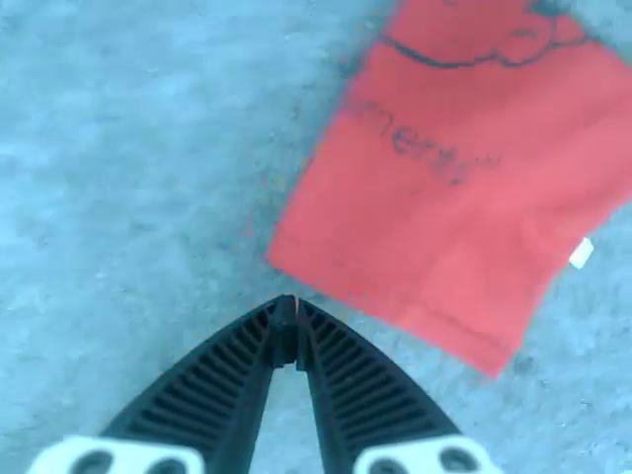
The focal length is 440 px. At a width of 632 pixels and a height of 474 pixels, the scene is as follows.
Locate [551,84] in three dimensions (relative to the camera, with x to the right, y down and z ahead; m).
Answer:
(0.108, -0.074, 0.215)

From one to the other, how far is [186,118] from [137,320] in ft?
0.368

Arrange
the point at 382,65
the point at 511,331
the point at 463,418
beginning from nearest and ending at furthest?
the point at 382,65, the point at 511,331, the point at 463,418

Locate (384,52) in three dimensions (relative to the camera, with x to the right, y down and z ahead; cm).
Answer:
(2.8, -8.8, 21.4)

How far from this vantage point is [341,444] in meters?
0.081

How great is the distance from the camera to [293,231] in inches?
8.40

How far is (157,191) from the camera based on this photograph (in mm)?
227

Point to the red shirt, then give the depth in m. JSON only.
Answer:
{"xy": [465, 169], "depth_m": 0.222}

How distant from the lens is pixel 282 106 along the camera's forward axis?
0.221 metres

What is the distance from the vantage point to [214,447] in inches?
3.14

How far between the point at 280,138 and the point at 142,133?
67 mm

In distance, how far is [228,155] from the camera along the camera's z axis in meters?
0.225

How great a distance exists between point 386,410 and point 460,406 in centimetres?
21.4

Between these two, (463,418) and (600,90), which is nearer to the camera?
(600,90)

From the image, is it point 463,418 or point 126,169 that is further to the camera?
point 463,418

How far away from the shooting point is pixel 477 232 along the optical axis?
231 millimetres

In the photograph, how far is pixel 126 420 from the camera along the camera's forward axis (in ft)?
0.269

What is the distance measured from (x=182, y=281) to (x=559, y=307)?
0.217m
